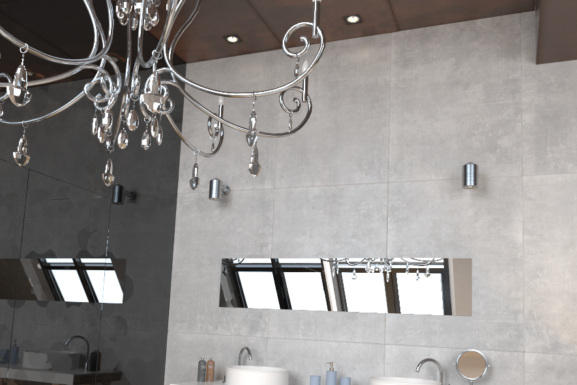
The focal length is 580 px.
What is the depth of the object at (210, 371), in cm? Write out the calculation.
Edge pixels: (210, 358), (209, 381)
True size ≈ 17.4 cm
Size in the image = √((210 - 209)² + (381 - 358)²) = 23 px
Depth = focal length · true size / size in the image = 580 · 17.4 / 23 = 438.8 cm
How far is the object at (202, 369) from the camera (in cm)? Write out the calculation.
Edge pixels: (202, 357), (201, 382)
True size ≈ 17.4 cm
Size in the image = √((202 - 201)² + (382 - 357)²) = 25 px
Depth = focal length · true size / size in the image = 580 · 17.4 / 25 = 403.7 cm
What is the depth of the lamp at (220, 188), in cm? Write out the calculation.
Edge pixels: (216, 178), (216, 200)
True size ≈ 17.2 cm
Size in the image = 200 - 178 = 22 px
Depth = focal length · true size / size in the image = 580 · 17.2 / 22 = 453.5 cm
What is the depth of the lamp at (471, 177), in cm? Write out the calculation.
Edge pixels: (470, 162), (470, 189)
True size ≈ 17.5 cm
Size in the image = 189 - 162 = 27 px
Depth = focal length · true size / size in the image = 580 · 17.5 / 27 = 375.9 cm
